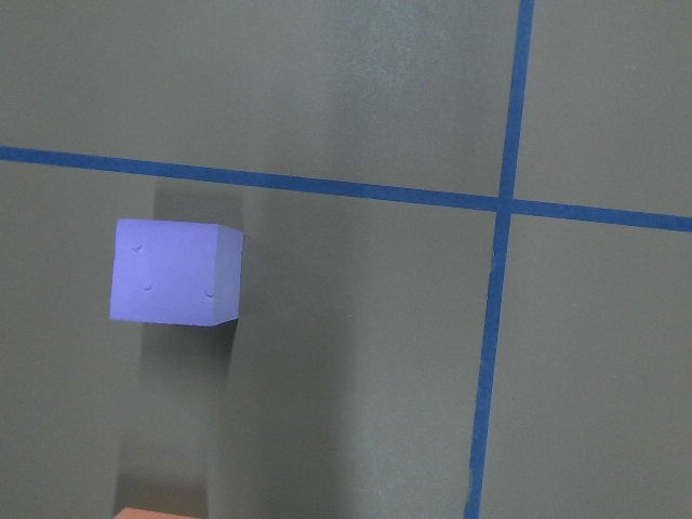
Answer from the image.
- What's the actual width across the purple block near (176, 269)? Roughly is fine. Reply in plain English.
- Just about 8 centimeters.
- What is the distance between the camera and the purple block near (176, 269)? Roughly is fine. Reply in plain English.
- It's roughly 29 centimeters from the lens.
